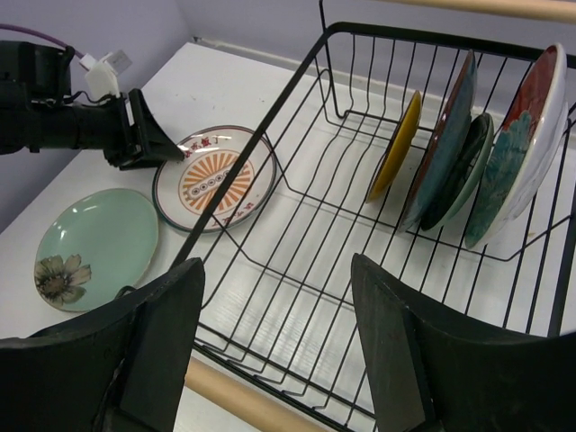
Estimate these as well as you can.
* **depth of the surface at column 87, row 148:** 47.1 centimetres.
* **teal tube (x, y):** Teal tube not visible.
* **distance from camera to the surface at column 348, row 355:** 40.3 centimetres.
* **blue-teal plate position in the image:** column 445, row 135
